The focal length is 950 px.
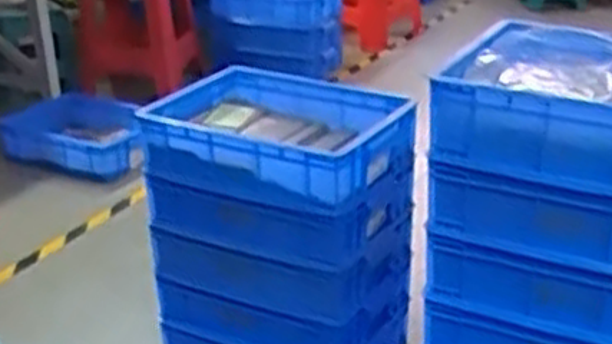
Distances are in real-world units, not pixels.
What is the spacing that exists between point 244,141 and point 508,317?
20.80 inches

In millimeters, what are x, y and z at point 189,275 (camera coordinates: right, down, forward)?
(-206, 185, 1696)

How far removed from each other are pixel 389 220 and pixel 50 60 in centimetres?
152.8

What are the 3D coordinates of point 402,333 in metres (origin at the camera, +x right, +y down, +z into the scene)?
(0.190, 0.320, 1.858)

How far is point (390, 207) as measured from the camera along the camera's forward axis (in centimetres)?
162.8

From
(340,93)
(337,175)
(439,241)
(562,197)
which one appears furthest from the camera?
(340,93)

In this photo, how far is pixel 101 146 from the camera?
2520 millimetres

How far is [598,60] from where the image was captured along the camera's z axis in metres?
1.27

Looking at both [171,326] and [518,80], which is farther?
[171,326]

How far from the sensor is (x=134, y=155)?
8.143 feet

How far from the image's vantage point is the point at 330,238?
156.5 centimetres

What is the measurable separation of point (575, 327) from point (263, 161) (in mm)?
576

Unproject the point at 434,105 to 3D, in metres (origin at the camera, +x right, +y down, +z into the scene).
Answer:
(0.161, -0.083, 1.176)

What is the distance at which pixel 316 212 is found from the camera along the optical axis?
154.2 centimetres

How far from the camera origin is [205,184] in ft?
5.25

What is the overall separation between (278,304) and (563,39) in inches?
26.40

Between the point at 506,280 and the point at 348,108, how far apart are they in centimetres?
60.0

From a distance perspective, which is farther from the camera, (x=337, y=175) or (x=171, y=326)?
(x=171, y=326)

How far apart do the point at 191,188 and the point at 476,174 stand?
1.998 feet

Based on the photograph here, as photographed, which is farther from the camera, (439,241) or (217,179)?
(217,179)

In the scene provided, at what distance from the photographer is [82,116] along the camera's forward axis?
2.74m

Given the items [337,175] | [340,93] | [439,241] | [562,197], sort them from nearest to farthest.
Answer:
1. [562,197]
2. [439,241]
3. [337,175]
4. [340,93]

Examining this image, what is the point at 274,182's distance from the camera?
153.9 cm
